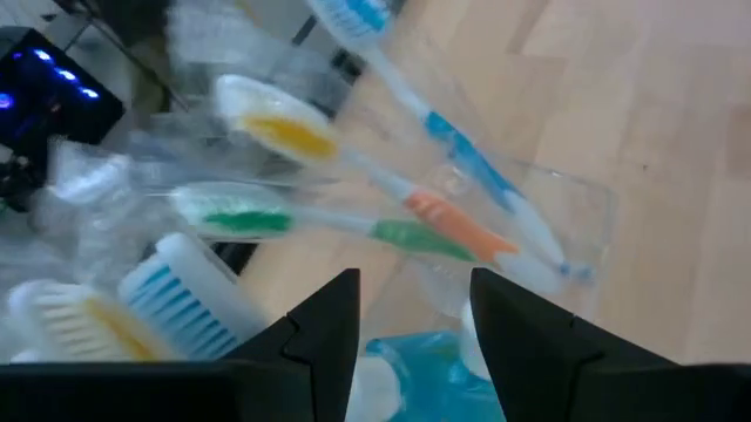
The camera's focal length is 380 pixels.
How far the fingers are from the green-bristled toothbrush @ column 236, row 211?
2.0 in in a straight line.
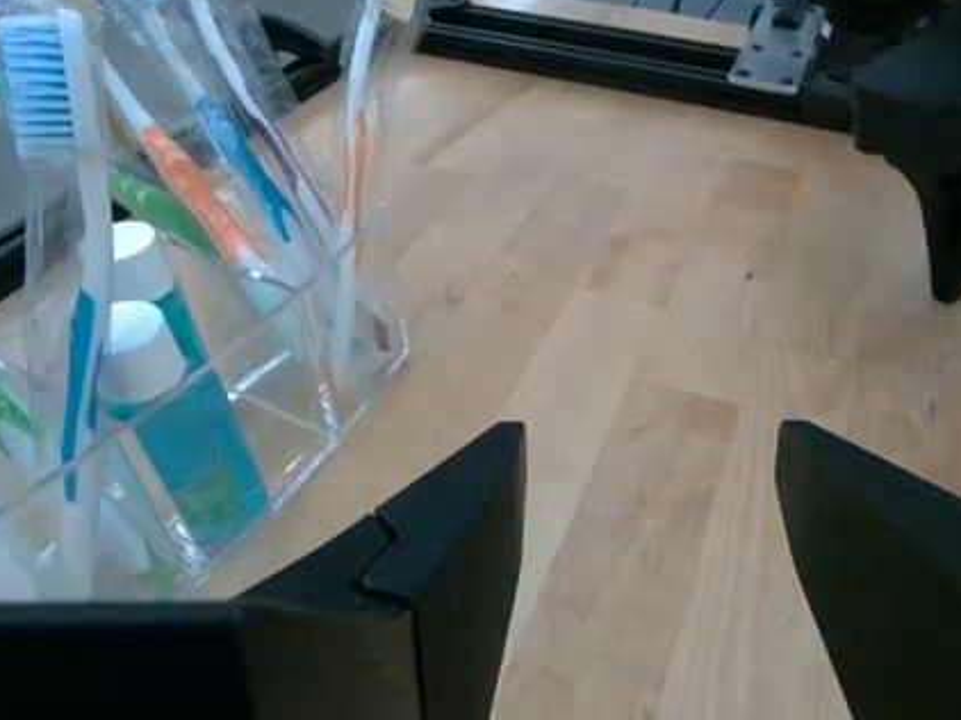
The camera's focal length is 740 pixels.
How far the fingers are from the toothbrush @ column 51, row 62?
5.8 in in a straight line.
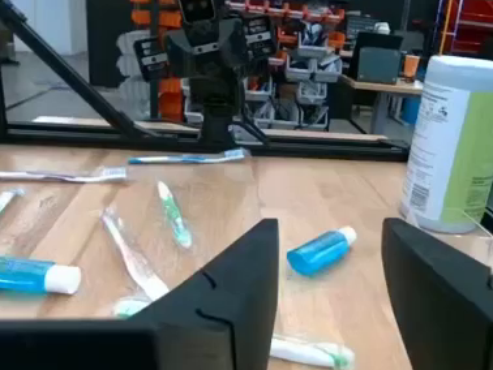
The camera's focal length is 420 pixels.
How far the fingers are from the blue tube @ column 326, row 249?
13.1 in in a straight line.
